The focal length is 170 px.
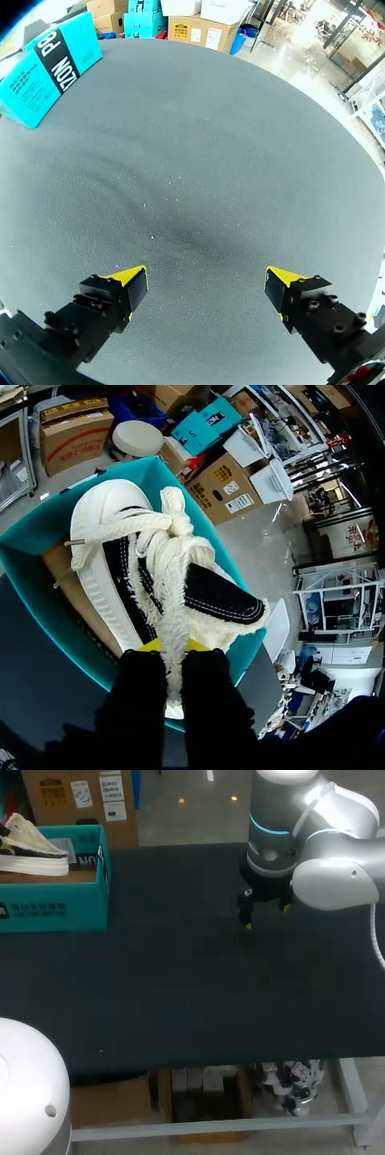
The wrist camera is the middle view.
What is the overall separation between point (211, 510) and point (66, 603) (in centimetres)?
146.1

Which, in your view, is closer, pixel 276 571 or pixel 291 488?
pixel 291 488

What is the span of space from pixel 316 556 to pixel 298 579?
1442mm

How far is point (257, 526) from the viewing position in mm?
2171

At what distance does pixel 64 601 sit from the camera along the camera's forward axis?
0.702 ft

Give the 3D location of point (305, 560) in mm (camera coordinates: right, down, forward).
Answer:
(2755, -394, 3452)

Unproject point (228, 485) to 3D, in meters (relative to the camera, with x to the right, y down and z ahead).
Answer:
(0.300, -0.730, 1.188)

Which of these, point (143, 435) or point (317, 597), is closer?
point (143, 435)

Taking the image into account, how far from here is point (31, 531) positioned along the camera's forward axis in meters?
0.113

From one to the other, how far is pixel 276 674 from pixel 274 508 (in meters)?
2.994

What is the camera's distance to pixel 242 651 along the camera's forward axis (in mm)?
270

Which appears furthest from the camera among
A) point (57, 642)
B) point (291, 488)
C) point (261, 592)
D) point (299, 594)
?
point (299, 594)

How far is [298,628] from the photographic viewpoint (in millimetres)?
2895

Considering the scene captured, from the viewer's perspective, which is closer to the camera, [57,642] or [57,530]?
[57,642]

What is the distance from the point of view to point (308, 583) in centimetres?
272.8

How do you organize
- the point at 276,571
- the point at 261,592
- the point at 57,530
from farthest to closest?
the point at 276,571 → the point at 261,592 → the point at 57,530

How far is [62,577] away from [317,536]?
525.0 centimetres

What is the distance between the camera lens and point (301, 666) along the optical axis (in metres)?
2.579

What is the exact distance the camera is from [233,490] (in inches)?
47.33

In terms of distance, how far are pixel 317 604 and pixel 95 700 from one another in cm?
351.4

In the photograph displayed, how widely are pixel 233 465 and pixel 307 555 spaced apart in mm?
3693

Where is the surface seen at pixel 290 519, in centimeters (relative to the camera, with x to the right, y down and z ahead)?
(225.4, -129.0, 324.9)

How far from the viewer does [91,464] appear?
899mm
